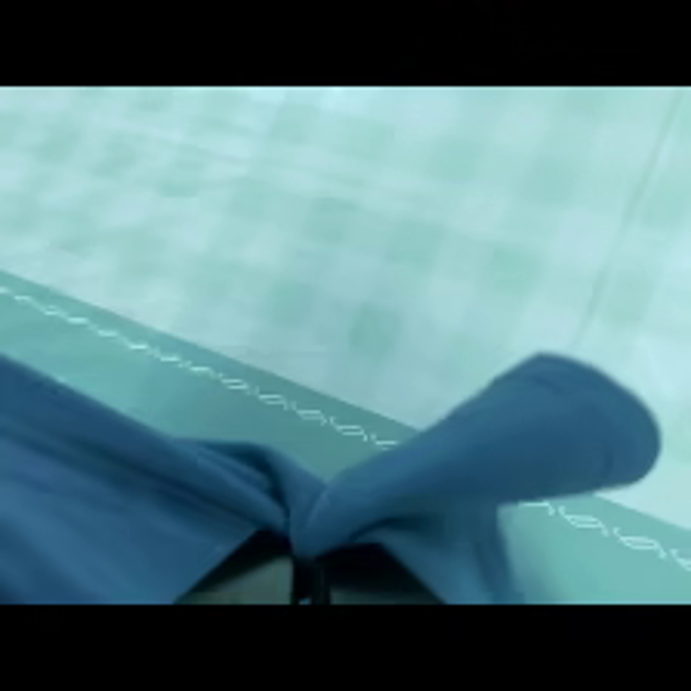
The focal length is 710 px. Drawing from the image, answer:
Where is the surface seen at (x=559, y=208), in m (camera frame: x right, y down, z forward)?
(0.195, -0.132, 0.532)

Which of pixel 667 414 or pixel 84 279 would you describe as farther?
pixel 84 279

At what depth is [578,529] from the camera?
0.457 m

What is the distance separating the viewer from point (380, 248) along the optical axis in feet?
1.867

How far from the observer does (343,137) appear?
24.07 inches

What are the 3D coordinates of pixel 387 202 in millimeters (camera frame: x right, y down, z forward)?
(71, -149, 580)

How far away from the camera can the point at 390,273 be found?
0.560 meters

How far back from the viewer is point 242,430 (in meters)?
0.559

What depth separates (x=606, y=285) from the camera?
505 millimetres

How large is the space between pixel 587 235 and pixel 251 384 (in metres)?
0.277

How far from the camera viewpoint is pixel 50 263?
676 millimetres

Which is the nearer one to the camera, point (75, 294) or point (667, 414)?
point (667, 414)

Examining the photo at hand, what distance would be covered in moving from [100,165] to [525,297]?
1.376ft

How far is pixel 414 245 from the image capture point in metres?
0.561

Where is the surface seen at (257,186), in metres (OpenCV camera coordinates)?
(-0.037, -0.174, 0.622)

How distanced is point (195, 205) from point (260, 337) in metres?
0.148

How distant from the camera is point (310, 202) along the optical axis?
0.603 m

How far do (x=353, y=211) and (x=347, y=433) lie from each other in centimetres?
18.9

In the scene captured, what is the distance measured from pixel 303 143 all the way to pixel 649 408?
358mm

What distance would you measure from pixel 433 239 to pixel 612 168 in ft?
0.455

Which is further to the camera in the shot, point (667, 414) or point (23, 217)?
point (23, 217)
